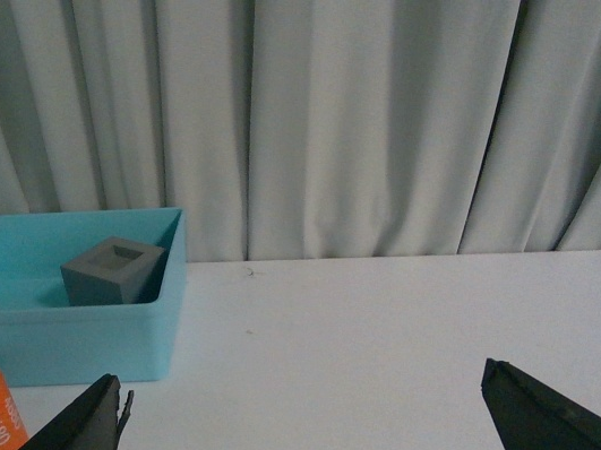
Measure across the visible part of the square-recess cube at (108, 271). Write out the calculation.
Physical span: about 11.0 cm
Opposite edges: (61, 273), (158, 269)
Span in pixels = sqrt((158 - 61)^2 + (273 - 269)^2) = 97 px
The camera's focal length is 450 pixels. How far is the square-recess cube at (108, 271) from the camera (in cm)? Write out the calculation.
Distance = focal length * physical span / span in pixels = 450 * 11.0 / 97 = 51.0 cm
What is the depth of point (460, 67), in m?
0.528
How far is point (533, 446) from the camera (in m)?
0.085
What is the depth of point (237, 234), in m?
0.675
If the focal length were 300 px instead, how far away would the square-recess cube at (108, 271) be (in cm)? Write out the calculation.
Distance = focal length * physical span / span in pixels = 300 * 11.0 / 97 = 34.0 cm
